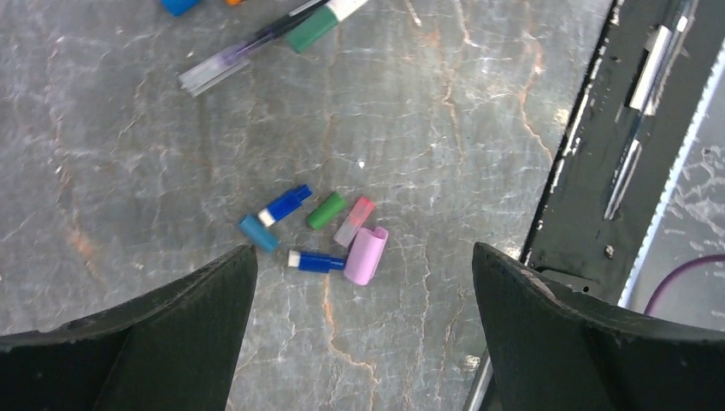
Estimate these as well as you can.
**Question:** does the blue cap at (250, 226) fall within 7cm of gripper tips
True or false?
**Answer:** False.

